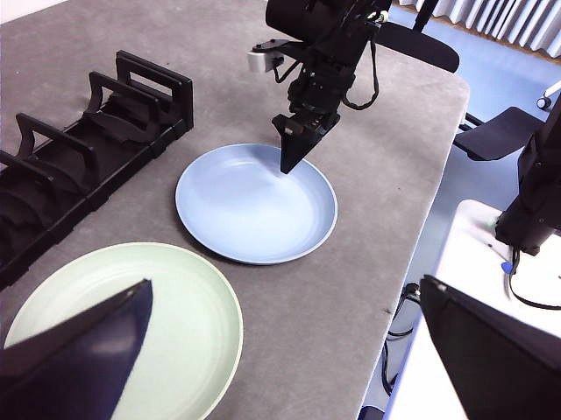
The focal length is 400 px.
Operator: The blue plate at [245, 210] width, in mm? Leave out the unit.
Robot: 202
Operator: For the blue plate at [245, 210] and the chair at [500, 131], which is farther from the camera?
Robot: chair
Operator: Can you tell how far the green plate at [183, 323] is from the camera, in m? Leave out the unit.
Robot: 0.394
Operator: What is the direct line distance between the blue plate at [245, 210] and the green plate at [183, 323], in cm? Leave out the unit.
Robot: 16.7
